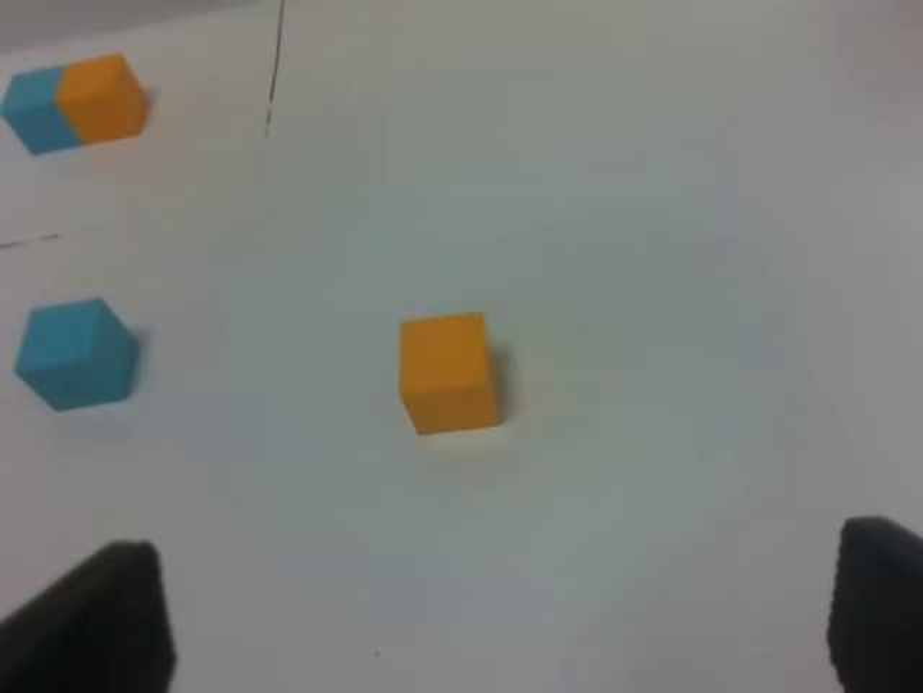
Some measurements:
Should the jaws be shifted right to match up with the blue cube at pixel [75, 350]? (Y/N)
N.

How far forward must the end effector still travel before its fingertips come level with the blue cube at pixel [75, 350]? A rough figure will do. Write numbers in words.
Twenty-four centimetres.

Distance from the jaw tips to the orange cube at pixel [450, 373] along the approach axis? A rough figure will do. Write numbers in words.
Twenty centimetres.

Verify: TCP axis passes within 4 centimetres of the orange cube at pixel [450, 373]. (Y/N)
N.

